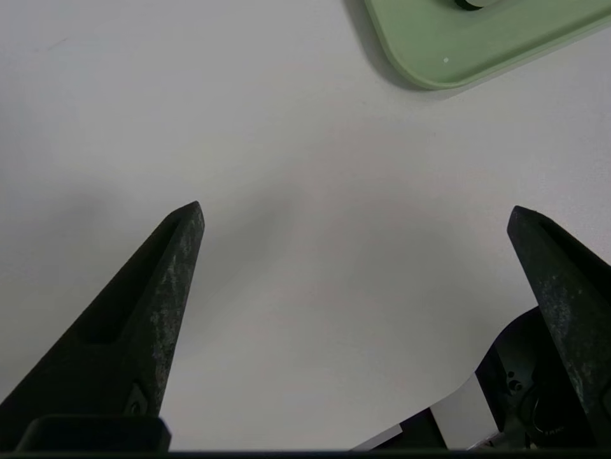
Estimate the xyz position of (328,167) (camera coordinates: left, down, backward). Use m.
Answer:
(-0.013, -0.033, -0.222)

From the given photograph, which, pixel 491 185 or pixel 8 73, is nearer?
pixel 8 73

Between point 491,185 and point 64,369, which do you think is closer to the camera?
point 64,369

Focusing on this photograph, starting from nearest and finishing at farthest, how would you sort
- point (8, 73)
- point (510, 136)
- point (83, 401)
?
point (83, 401), point (8, 73), point (510, 136)

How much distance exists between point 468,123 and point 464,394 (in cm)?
23.4

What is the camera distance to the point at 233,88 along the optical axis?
21.1 cm

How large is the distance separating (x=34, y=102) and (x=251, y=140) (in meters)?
0.10

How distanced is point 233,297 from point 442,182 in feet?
0.43

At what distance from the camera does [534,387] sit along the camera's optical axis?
37.3cm

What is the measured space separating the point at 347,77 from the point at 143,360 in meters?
0.18

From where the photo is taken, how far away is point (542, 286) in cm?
10.1

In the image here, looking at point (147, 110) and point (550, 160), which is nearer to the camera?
point (147, 110)

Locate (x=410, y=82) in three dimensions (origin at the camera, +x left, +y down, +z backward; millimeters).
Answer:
(-58, -81, -224)

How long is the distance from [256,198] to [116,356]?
15.1cm

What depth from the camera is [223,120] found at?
0.696 ft

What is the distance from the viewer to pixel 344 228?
0.23 metres

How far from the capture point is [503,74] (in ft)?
0.76

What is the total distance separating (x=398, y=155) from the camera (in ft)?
0.74

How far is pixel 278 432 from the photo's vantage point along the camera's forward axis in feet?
0.76

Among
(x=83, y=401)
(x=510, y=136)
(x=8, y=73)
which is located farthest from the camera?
(x=510, y=136)

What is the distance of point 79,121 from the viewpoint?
203mm

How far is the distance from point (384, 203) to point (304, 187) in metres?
0.05

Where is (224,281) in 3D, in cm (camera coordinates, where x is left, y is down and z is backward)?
(4.3, 2.7, -21.9)
